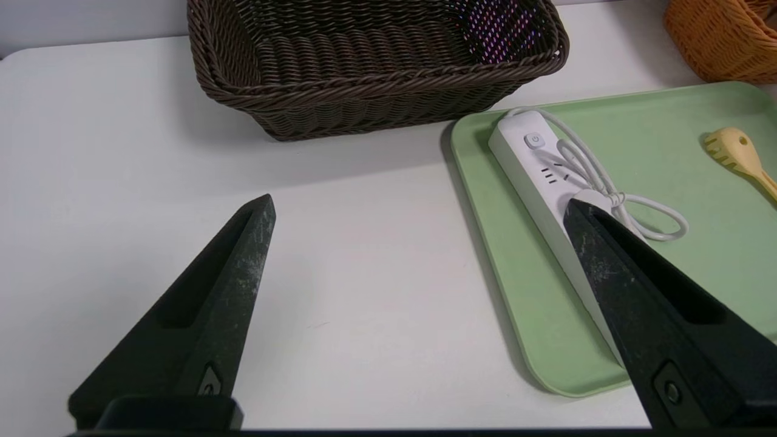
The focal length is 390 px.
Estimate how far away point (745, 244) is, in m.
0.363
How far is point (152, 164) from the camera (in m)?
0.355
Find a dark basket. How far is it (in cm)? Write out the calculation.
Position in the image: (364, 91)
Edges: (195, 70), (558, 70)
Apparent size = 558 - 195 = 363 px
Physical size ~ 27.8 cm
Distance from the camera = focal length * physical size / apparent size = 390 * 27.8 / 363 = 29.9 cm
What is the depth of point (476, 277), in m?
0.333
